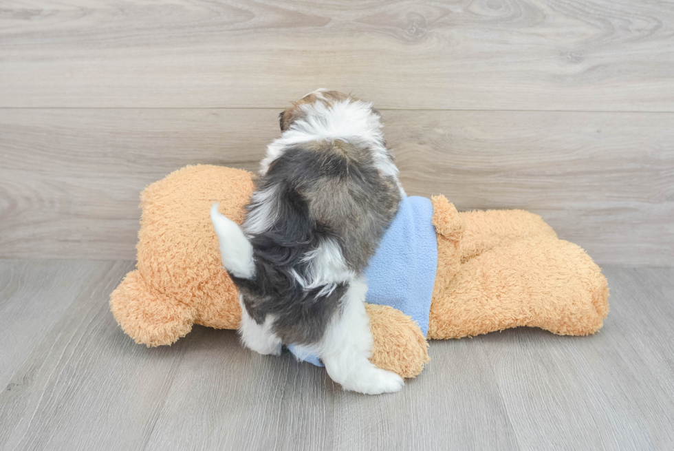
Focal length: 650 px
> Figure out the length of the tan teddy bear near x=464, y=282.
424 mm
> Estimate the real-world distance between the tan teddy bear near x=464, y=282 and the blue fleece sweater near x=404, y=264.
80 mm
